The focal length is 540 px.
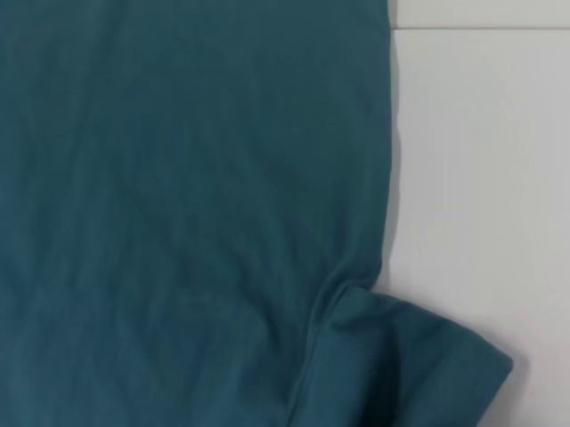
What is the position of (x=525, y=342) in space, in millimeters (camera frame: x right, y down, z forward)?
(98, 53, 228)

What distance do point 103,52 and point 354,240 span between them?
190 millimetres

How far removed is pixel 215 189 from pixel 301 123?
0.191 feet

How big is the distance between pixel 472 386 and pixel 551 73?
0.17 metres

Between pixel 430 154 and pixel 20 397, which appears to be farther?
pixel 430 154

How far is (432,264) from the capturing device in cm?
24.6

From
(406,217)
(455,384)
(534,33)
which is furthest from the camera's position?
(534,33)

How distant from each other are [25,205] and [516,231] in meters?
0.24

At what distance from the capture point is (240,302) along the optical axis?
0.24 meters

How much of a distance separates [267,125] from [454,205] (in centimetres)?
10.4

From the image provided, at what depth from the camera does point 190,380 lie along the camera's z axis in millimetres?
228

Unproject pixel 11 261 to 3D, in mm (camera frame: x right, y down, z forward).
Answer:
(-135, 22, 264)

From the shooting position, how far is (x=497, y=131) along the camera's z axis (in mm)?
276

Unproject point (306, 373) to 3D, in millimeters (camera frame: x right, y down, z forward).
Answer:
(7, 66, 227)

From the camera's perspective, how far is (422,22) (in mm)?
312

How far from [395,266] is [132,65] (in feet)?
0.63

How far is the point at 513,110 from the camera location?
280 mm

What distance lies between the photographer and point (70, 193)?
279mm

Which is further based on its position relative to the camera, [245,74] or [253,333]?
[245,74]

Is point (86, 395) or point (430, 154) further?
point (430, 154)

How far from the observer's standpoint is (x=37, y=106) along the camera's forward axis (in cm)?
30.7

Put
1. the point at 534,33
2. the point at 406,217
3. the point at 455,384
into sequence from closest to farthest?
the point at 455,384, the point at 406,217, the point at 534,33

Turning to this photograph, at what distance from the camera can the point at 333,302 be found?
240mm
